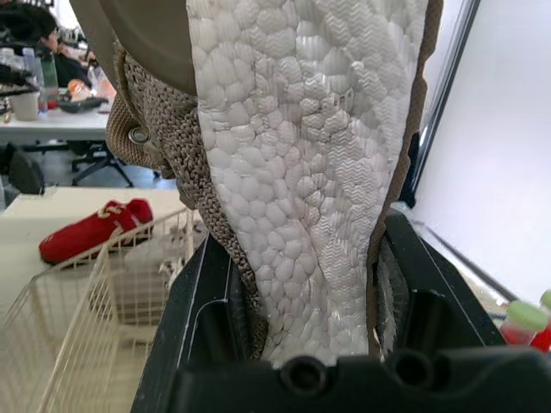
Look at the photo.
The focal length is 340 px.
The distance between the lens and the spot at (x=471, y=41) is 87.5 centimetres.
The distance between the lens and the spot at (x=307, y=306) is 7.9 centimetres.
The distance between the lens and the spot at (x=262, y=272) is 7.2 centimetres.
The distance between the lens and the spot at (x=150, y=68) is 6.2 centimetres.
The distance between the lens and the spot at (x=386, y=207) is 7.5 centimetres.
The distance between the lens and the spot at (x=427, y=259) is 7.1 centimetres.
